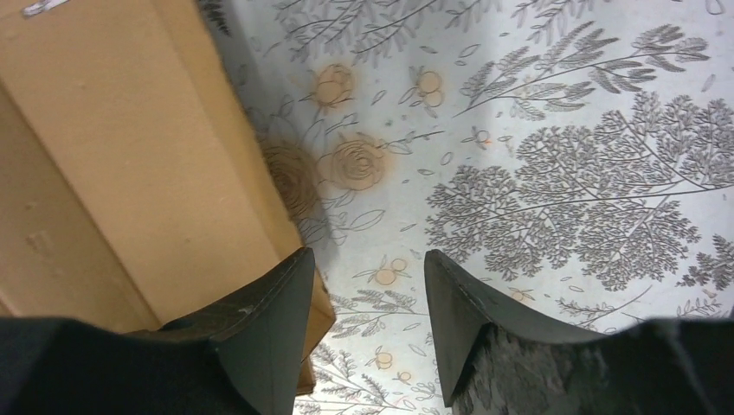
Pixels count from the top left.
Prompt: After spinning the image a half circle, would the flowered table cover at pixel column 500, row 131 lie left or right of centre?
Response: left

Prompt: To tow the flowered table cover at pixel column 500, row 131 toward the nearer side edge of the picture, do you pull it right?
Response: yes

